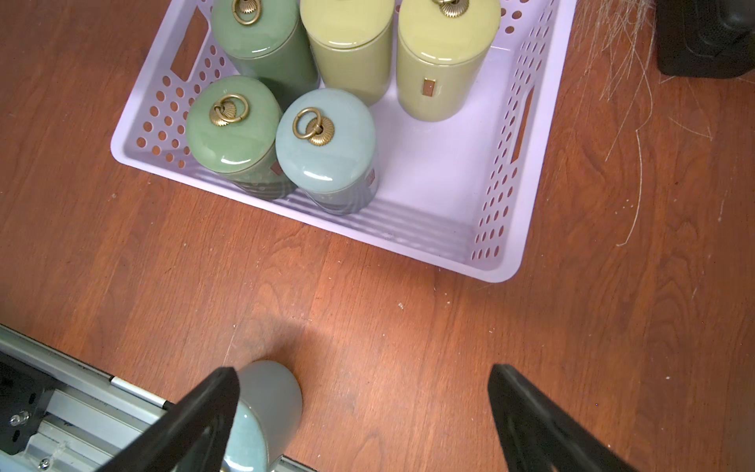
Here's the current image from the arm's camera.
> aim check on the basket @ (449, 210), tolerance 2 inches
No
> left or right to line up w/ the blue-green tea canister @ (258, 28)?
Left
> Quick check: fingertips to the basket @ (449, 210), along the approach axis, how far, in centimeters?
About 19.0 centimeters
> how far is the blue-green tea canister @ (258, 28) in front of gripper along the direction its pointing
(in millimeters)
About 204 millimeters
